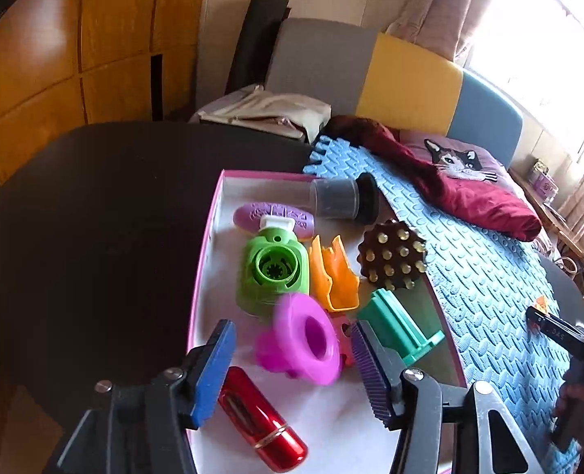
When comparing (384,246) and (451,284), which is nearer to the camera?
(384,246)

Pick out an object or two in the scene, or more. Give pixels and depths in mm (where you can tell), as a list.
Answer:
- green housing (272,273): 168 mm
- brown studded disc (392,255): 195 mm
- dark-capped jar (343,198): 244 mm
- pink-rimmed box (213,235)
- red cylinder (262,418): 107 mm

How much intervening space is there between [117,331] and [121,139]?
43.6 cm

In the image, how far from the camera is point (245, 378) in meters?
0.128

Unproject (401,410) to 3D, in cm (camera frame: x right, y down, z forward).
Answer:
(3.4, 5.3, 5.8)

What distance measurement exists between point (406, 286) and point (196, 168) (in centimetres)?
31.2

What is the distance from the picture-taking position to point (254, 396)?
0.118m

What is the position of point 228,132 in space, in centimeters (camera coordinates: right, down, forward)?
(-12.3, -20.3, 44.5)

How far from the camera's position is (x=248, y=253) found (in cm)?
16.9

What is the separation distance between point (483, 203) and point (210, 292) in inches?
18.27

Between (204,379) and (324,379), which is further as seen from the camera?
(324,379)

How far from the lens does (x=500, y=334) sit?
202 millimetres

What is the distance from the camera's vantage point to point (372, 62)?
0.751 metres

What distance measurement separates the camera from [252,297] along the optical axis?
0.156 meters

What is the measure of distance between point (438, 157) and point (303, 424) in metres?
0.828

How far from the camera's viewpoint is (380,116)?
84.7 centimetres

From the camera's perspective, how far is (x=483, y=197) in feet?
1.213

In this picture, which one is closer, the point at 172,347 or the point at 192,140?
the point at 172,347
